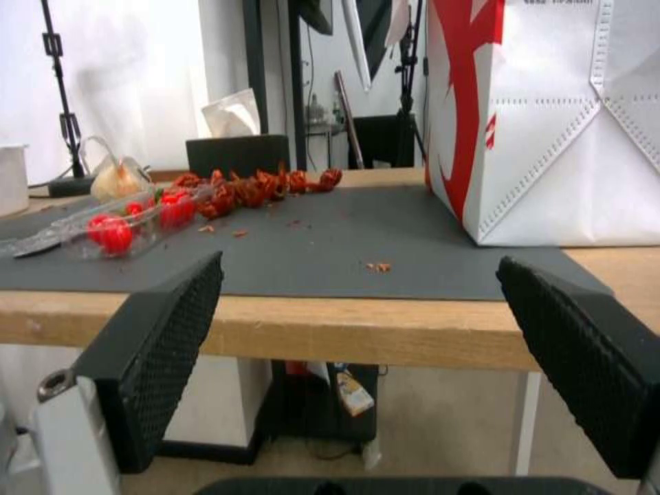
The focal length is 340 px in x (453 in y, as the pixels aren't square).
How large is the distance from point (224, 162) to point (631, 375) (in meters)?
0.807

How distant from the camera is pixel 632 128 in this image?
0.270 meters

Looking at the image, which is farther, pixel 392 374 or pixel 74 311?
pixel 392 374

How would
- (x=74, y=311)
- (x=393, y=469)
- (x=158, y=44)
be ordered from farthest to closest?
(x=393, y=469) > (x=158, y=44) > (x=74, y=311)

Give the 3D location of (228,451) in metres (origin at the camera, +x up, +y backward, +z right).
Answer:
(-0.538, -1.163, -0.364)

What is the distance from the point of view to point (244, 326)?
8.66 inches

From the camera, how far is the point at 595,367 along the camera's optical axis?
78mm

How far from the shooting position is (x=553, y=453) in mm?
1122

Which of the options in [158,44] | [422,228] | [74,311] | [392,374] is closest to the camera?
[74,311]

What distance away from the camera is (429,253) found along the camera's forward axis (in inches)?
11.79

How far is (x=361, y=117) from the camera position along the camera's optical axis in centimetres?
280.1

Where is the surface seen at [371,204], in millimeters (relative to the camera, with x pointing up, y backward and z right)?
(48, -484, 58)

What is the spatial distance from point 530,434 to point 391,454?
1.549 feet

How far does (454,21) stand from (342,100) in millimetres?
2418

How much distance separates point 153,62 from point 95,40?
17.0 cm

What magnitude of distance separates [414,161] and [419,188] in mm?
1938

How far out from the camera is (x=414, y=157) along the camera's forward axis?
2321 mm

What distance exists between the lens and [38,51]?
0.906 metres

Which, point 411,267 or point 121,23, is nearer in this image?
point 411,267

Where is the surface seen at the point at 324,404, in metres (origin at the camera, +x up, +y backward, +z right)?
(-0.447, -1.258, -0.028)

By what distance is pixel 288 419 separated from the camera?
1210 mm

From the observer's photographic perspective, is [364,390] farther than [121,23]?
Yes

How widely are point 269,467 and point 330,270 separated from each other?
103.5 cm
